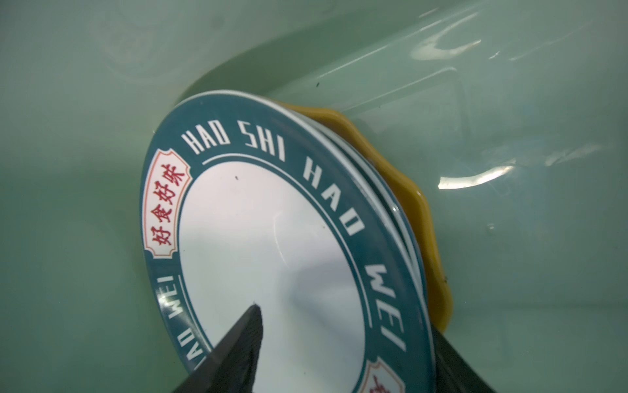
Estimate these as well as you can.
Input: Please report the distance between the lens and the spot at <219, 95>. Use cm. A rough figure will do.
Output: Around 8 centimeters.
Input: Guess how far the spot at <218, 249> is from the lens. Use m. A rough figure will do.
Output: Around 0.12 meters.
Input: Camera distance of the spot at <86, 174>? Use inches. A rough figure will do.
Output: Around 5 inches.
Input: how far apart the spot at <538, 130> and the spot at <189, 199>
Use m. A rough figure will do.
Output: Around 0.18 meters.
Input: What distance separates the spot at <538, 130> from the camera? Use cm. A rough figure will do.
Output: Around 10 centimeters.
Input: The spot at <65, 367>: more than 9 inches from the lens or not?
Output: No.
